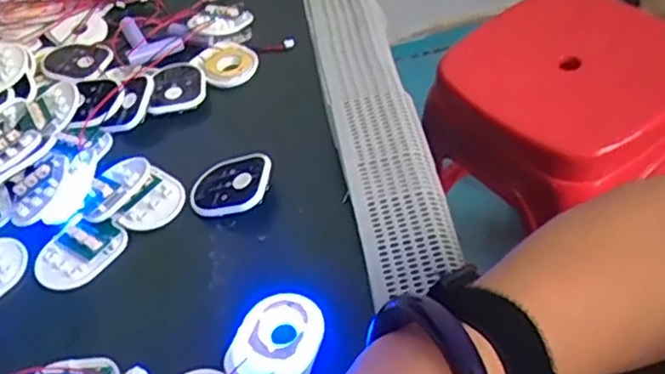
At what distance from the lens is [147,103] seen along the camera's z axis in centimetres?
50.5

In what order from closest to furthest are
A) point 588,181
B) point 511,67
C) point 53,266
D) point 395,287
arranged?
point 395,287, point 53,266, point 588,181, point 511,67

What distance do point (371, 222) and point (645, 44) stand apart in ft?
1.285

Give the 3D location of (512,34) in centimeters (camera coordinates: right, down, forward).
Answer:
(23.9, -20.3, 87.7)

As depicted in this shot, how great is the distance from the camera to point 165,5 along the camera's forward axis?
2.087ft

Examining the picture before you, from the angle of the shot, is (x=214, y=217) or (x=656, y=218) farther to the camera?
(x=214, y=217)

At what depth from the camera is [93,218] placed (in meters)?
0.437

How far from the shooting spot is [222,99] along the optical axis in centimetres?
53.2

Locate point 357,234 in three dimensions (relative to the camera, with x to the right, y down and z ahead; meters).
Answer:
(0.016, 0.030, 0.415)

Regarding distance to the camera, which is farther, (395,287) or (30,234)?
(30,234)

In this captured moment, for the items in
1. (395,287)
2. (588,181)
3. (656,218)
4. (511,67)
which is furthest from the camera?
(511,67)

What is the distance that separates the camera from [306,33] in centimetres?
55.9

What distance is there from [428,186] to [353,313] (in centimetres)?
10.3

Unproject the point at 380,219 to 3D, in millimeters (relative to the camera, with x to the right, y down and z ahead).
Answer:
(31, 21, 420)

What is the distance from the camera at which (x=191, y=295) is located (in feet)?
1.351

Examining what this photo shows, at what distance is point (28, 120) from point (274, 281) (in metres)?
0.260

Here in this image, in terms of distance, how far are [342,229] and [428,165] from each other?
7.7 cm

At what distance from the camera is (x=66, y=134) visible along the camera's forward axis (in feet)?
1.635

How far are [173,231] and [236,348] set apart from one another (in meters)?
0.111

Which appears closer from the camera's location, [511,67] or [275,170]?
[275,170]

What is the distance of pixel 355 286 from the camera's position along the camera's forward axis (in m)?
0.391

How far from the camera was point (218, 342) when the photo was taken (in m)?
0.384

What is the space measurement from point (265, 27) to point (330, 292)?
29.0 cm
